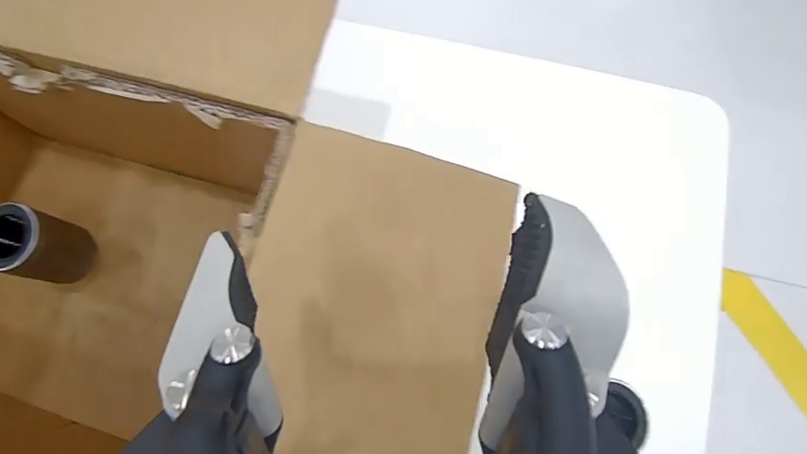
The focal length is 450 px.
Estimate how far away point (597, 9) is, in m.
1.167
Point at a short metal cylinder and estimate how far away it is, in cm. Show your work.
Pixel: (13, 239)
Edge pixels: (27, 278), (39, 211)
Size in the image = √((39 − 27)² + (278 − 211)²) = 68 px
True size ≈ 5.0 cm
Distance from the camera = focal length × true size ÷ size in the image = 450 × 5.0 ÷ 68 = 33.1 cm
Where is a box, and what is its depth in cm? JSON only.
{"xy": [103, 51], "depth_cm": 23.9}
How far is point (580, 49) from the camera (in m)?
1.129
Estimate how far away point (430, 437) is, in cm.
19.2
